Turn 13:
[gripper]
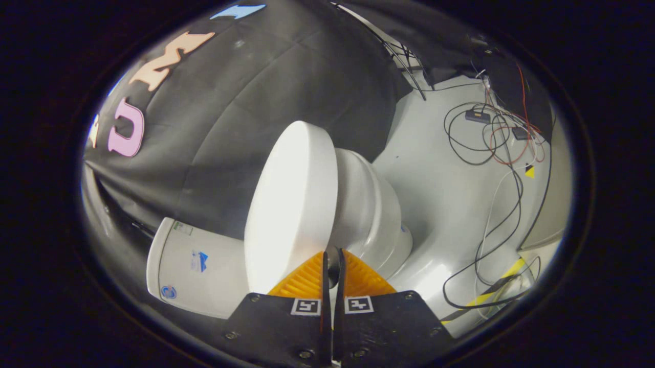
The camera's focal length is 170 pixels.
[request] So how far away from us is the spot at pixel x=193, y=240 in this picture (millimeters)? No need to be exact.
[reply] 404
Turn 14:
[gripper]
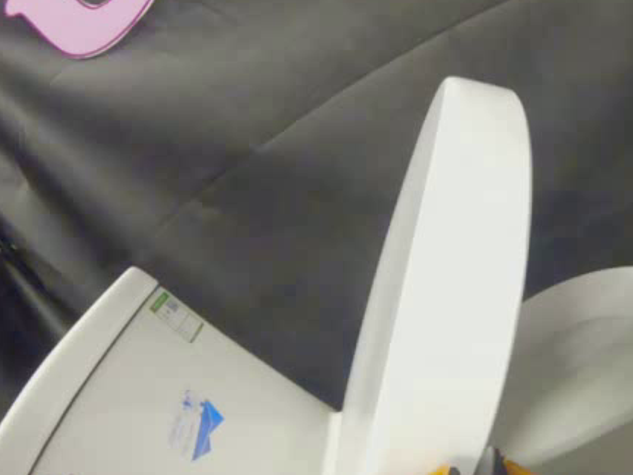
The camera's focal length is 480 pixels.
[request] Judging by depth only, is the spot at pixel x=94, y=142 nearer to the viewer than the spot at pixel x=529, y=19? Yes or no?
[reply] no
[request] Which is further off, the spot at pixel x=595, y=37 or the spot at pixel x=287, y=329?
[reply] spot at pixel x=287, y=329
